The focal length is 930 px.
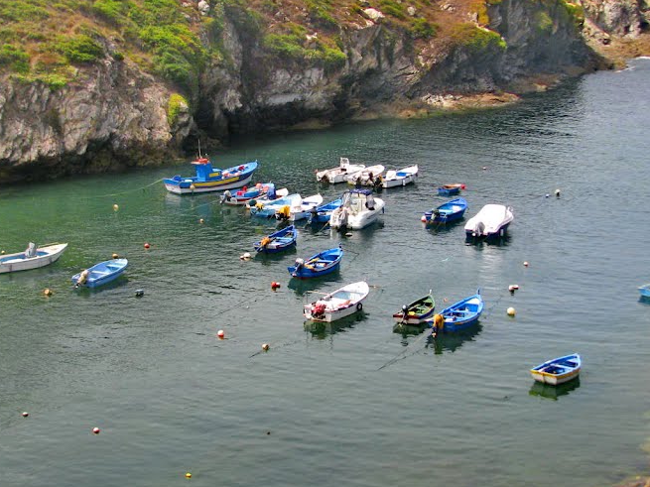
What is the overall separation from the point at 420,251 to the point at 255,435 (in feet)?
99.2

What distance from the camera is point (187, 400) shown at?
151ft

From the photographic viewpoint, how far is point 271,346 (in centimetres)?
5254

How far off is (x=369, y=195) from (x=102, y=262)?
2453cm

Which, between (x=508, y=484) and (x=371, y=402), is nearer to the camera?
(x=508, y=484)

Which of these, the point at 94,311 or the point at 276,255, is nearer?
the point at 94,311

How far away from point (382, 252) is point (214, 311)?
16562mm

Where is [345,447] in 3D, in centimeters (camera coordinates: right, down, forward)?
(89, 888, 4079)

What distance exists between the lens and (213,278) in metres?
63.8

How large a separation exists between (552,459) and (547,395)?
6155 mm

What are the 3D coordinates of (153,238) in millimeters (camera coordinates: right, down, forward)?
(-13505, -385, 72593)

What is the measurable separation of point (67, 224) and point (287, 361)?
32722mm

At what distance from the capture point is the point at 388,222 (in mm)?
76953

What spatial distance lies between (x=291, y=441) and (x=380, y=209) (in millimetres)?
38450

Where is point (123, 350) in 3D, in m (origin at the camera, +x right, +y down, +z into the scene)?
(-11.36, 6.04, 52.18)

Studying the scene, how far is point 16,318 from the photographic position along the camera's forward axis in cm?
5704

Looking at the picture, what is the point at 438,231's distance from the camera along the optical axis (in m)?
74.1

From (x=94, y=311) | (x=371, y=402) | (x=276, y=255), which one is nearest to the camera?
(x=371, y=402)

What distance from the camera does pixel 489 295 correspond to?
2335 inches

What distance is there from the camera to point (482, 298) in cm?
5869

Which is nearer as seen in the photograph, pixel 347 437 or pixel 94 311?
pixel 347 437

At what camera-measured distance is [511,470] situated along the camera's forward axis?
127 feet

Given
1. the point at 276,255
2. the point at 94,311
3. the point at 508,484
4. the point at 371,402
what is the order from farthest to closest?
the point at 276,255 → the point at 94,311 → the point at 371,402 → the point at 508,484
